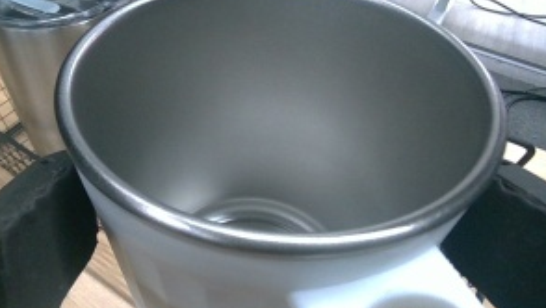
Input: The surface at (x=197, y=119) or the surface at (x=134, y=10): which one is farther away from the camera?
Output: the surface at (x=197, y=119)
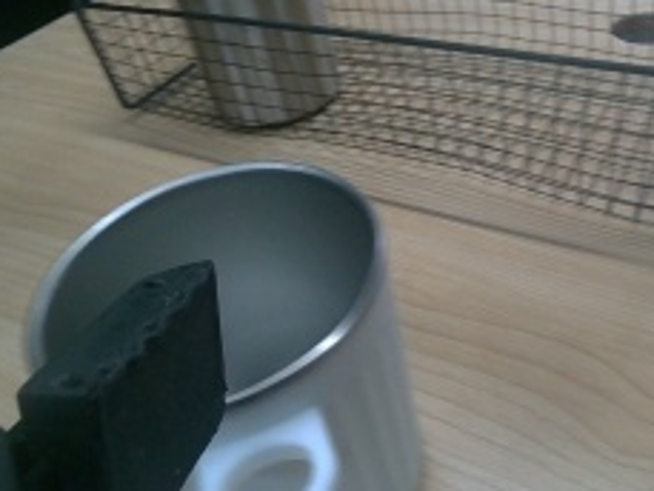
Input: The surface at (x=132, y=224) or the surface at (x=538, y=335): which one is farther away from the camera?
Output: the surface at (x=538, y=335)
